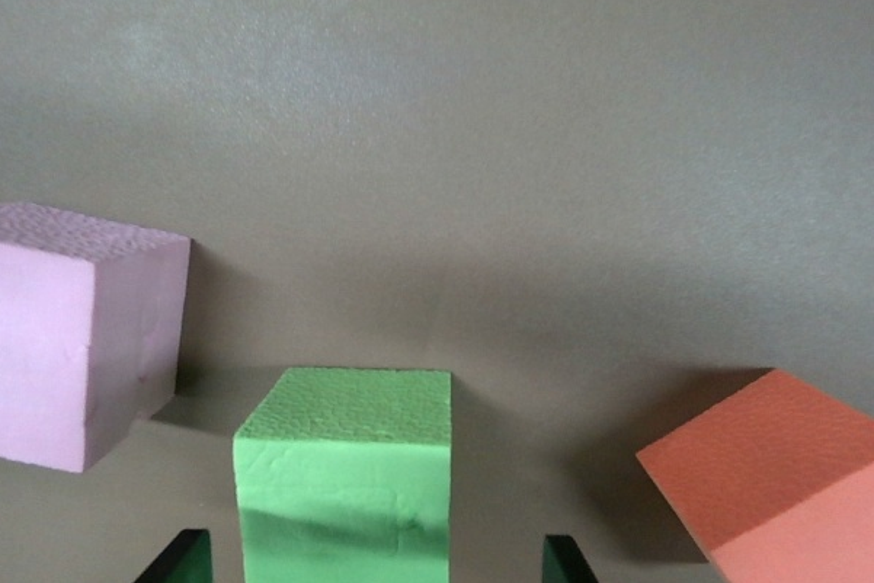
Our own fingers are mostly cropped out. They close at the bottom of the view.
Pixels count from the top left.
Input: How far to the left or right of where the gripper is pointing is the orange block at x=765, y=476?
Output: 4.6 inches to the right
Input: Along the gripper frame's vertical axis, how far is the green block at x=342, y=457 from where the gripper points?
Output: 1.3 inches up
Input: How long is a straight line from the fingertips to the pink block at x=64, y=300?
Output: 4.4 inches
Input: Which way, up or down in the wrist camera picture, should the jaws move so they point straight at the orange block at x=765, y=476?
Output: up
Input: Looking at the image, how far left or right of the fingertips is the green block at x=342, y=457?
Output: 0.4 inches to the left
